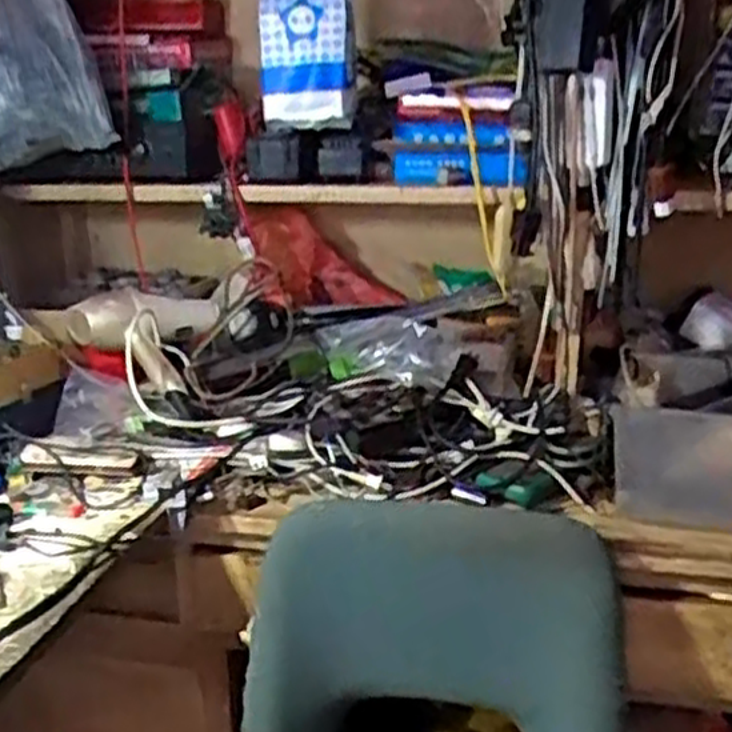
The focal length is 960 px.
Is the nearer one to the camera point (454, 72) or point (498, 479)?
point (498, 479)

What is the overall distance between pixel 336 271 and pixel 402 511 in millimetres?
663

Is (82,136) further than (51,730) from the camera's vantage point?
Yes

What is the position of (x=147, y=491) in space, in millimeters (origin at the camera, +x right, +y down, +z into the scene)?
(-262, 150, 1133)

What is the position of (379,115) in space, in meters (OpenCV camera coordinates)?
(0.020, -0.390, 1.504)

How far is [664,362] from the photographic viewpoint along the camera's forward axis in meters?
1.250

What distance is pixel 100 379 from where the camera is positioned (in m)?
1.452

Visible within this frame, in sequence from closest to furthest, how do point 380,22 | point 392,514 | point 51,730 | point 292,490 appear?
point 392,514 → point 292,490 → point 51,730 → point 380,22

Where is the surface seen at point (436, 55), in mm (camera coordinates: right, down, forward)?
(120, -529, 1651)

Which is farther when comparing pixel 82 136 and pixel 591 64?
pixel 82 136

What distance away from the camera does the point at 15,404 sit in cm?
138.4

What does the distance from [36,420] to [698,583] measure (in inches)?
36.43

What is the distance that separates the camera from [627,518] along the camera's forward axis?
1.122 meters

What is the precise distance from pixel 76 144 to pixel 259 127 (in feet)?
1.378

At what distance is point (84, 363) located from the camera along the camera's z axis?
1.467 m

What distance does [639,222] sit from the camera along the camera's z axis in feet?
4.074

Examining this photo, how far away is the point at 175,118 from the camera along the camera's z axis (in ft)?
5.306

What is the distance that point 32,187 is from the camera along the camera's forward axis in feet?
6.547

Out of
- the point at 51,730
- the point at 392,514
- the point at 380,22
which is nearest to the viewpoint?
the point at 392,514

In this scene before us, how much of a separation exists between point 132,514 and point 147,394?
408 mm

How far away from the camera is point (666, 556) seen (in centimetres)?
107.1

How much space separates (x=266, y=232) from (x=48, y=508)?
621mm

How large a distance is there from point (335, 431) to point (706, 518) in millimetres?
464
